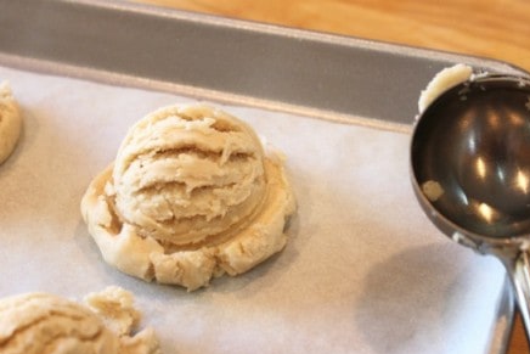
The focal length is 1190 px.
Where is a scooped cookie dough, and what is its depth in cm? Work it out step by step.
Pixel: (190, 198)
Opposite edges: (83, 215), (287, 181)
Span in pixels = √((287 - 83)² + (215 - 181)²) = 207 px
Actual span ≈ 6.9 cm
Distance from the camera = focal length · actual span / span in pixels = 1190 · 6.9 / 207 = 39.7 cm
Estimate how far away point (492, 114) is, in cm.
37.5
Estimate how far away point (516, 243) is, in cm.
34.7
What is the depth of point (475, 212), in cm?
36.9
